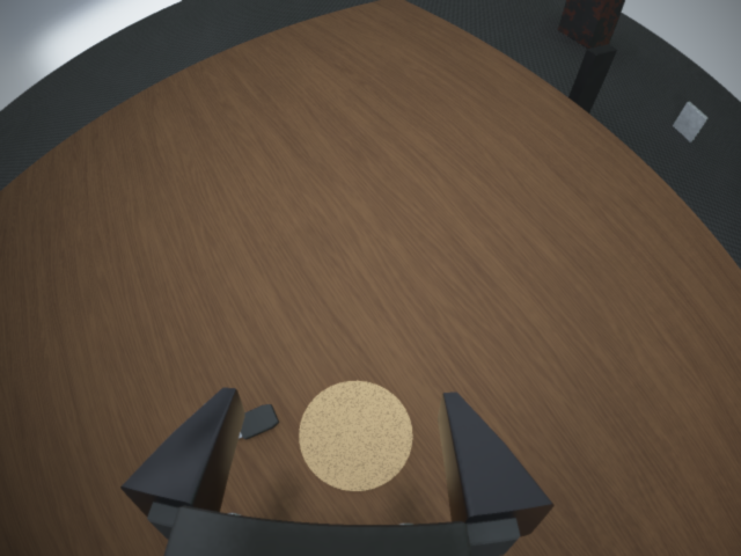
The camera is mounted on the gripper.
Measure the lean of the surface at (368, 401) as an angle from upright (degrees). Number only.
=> 90
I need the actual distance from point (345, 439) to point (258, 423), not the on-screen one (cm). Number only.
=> 6.7
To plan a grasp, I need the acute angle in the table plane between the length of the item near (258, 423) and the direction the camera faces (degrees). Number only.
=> 65
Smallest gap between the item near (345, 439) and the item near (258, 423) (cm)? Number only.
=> 1.7
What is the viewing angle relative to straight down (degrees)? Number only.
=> 27
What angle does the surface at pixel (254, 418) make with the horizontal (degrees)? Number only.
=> 0
